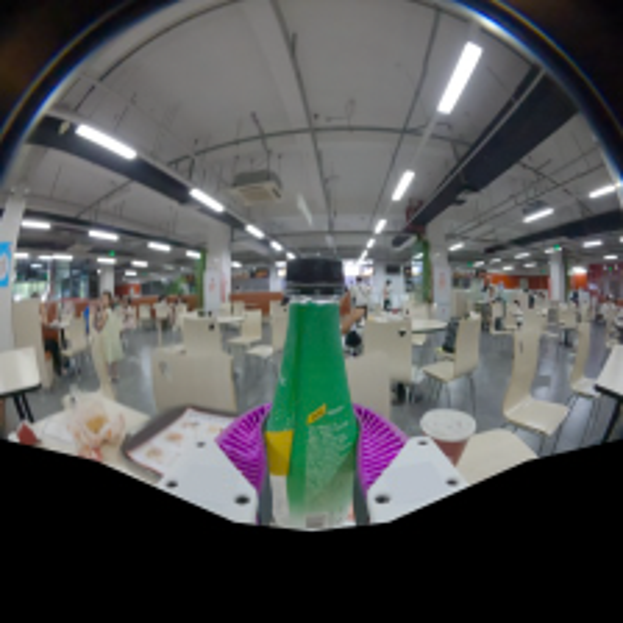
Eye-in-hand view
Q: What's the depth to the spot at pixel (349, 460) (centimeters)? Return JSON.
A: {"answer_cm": 9.5}
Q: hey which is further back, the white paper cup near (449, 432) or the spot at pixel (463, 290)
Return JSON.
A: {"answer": "spot at pixel (463, 290)"}
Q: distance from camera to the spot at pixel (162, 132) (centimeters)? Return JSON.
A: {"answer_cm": 248.1}
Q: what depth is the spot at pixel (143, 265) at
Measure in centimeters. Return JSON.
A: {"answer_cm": 659.6}
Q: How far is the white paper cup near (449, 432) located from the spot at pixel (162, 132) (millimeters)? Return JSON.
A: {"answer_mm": 4613}
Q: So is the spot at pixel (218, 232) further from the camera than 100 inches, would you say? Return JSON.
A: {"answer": true}
